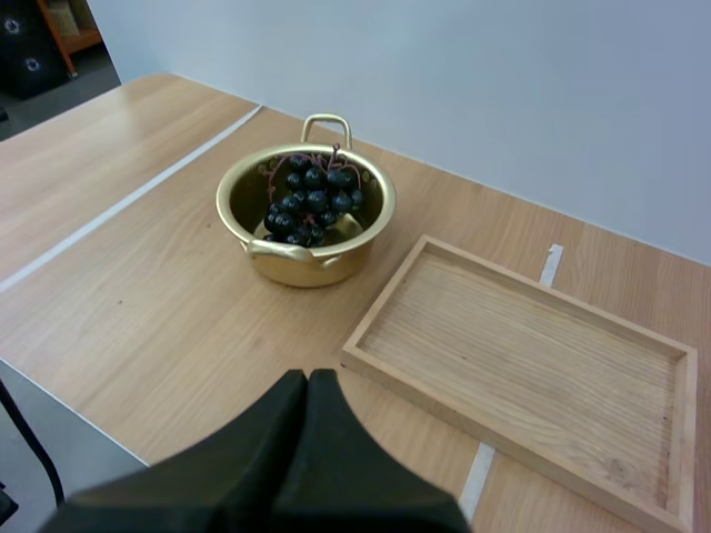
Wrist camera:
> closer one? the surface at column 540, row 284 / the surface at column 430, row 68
surface at column 540, row 284
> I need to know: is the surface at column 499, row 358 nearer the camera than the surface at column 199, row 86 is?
Yes
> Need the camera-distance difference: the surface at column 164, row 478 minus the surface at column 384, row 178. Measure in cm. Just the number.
-36.5
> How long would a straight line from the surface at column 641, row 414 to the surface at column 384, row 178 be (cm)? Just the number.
29.9
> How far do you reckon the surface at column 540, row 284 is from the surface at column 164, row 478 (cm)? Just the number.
40.2
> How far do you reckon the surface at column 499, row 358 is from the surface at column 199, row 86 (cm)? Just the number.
60.3
